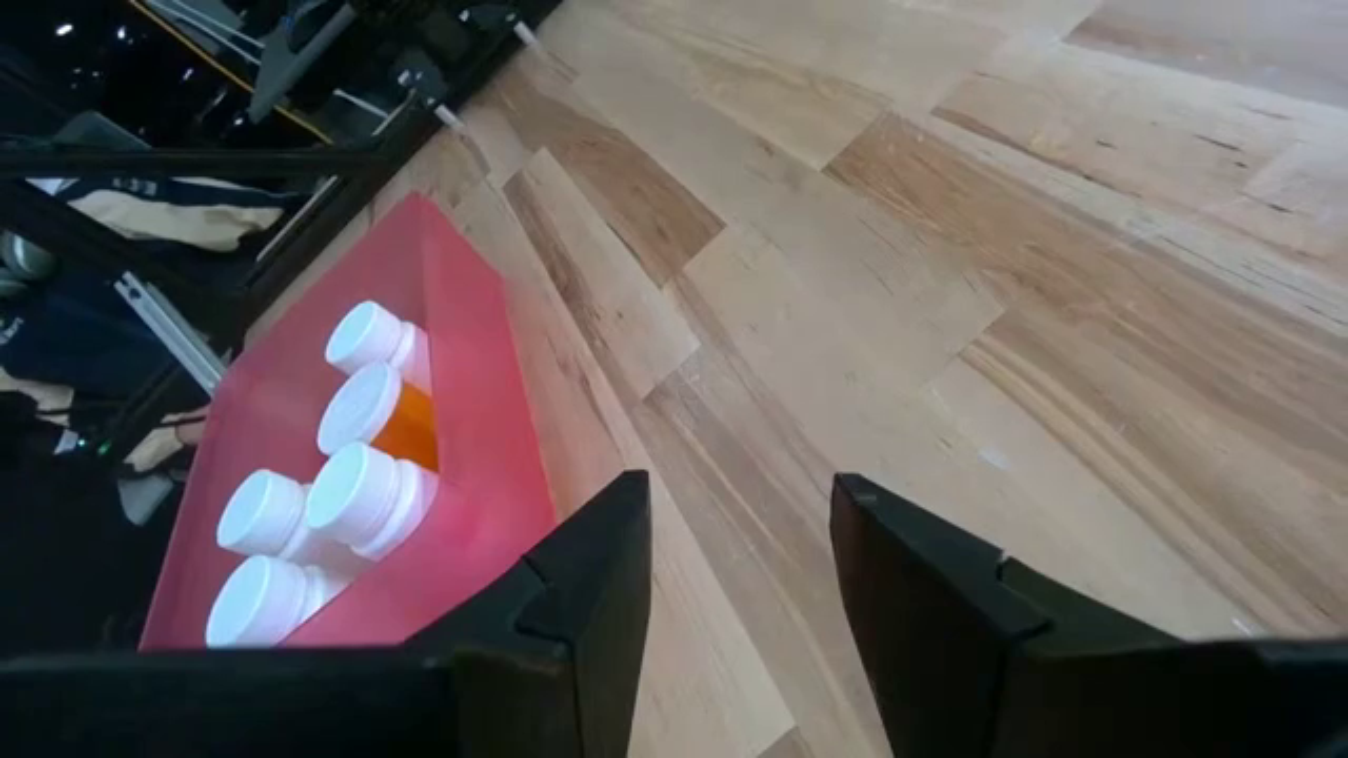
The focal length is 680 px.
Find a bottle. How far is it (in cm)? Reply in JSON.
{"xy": [371, 493], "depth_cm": 25.3}
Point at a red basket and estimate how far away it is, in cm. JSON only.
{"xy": [428, 588], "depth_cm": 23.5}
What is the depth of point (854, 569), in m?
0.092
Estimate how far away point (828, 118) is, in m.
0.319
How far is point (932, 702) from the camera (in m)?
0.071
